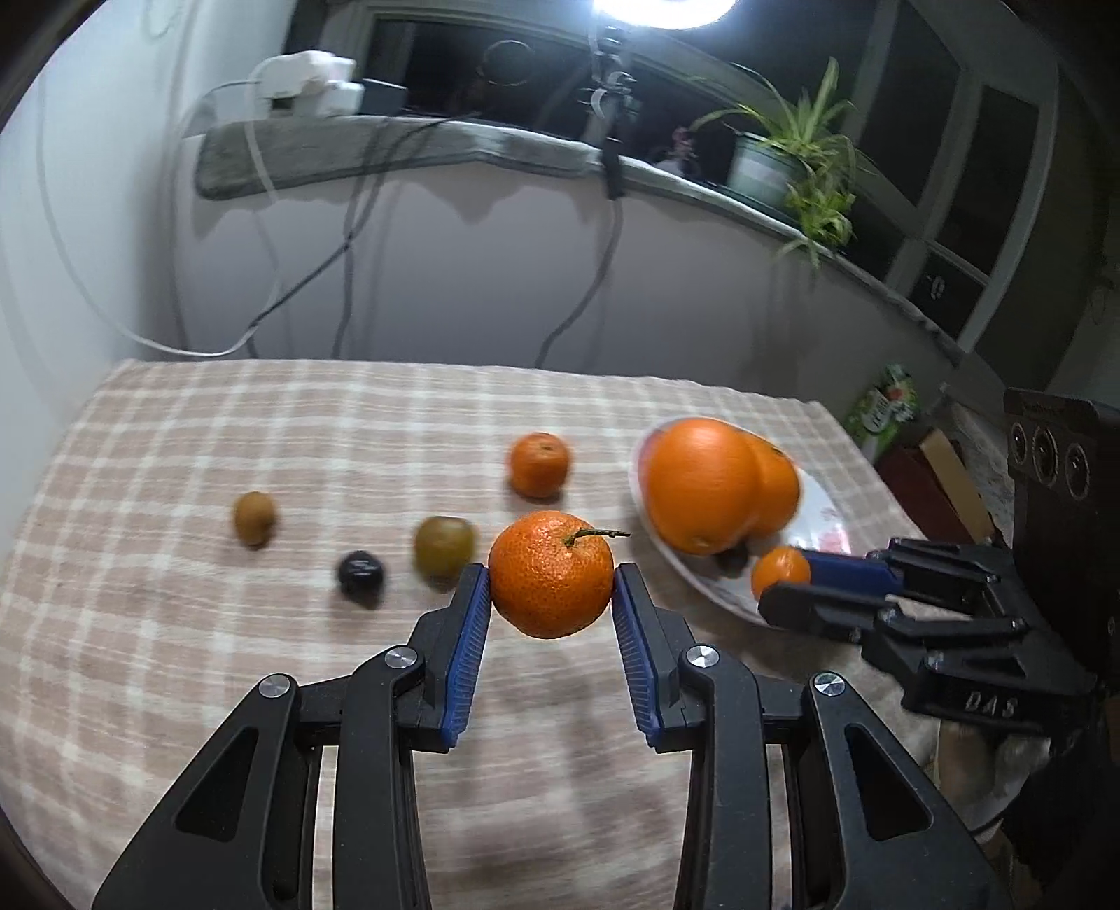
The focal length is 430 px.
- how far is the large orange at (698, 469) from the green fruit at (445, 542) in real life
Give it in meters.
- ~0.123 meters.
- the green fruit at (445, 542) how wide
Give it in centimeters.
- ~2.9 centimeters.
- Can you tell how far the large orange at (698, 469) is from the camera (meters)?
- ~0.195 meters.
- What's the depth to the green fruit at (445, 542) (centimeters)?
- ~19.2 centimeters.
